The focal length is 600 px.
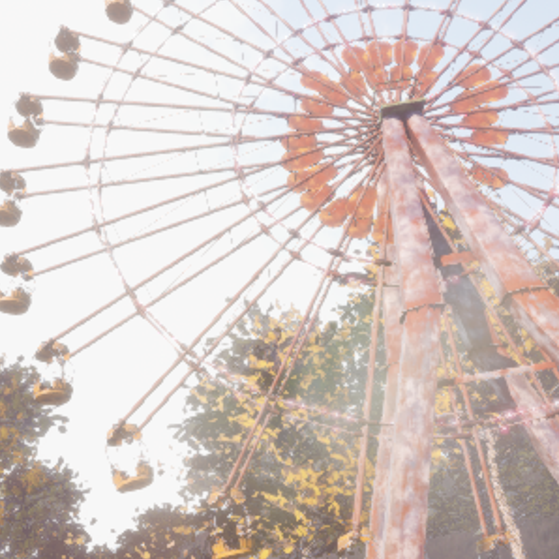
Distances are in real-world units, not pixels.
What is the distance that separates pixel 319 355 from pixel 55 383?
17225 mm

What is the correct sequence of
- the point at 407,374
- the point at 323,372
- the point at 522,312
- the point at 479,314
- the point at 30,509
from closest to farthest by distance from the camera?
1. the point at 407,374
2. the point at 522,312
3. the point at 479,314
4. the point at 323,372
5. the point at 30,509

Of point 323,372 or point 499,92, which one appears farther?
point 323,372

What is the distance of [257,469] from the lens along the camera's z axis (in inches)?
1486

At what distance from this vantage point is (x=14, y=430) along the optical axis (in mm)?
45204

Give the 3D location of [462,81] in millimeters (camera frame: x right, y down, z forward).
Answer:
(9840, -10449, 34246)

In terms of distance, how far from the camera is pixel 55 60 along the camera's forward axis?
122 feet

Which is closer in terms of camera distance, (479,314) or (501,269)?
(501,269)

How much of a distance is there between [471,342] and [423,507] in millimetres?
12004

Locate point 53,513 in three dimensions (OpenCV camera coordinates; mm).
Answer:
(-20576, 21379, 51863)

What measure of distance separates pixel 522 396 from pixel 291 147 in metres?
18.1

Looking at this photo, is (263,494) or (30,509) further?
(30,509)

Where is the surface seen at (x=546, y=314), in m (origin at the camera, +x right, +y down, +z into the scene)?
(10.52, 1.52, 24.05)

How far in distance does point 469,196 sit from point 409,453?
1268 centimetres

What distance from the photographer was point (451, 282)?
3149 centimetres

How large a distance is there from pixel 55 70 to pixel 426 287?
26.8 meters

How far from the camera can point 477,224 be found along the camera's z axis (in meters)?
27.1

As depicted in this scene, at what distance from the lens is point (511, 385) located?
1142 inches

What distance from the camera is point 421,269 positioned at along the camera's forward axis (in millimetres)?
25678

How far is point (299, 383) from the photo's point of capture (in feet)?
112

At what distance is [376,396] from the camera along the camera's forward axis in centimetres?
5424

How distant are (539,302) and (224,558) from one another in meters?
16.2

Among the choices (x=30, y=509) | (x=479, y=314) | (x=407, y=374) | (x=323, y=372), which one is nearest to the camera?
(x=407, y=374)
